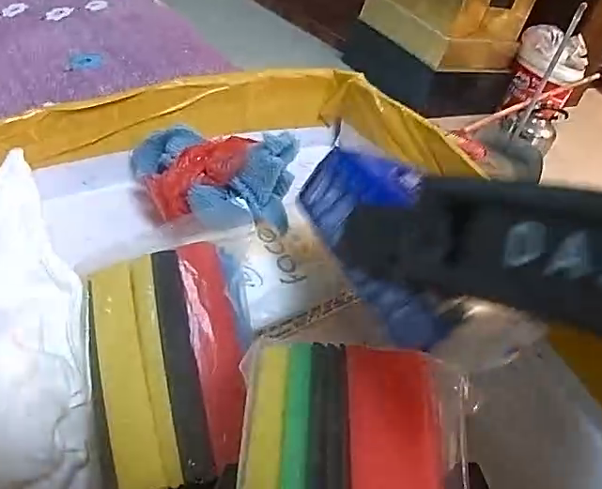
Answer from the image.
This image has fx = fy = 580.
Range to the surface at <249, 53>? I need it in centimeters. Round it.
217cm
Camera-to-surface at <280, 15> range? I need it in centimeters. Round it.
255cm
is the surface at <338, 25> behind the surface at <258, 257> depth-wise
yes
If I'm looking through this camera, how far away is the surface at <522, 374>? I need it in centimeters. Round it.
21cm
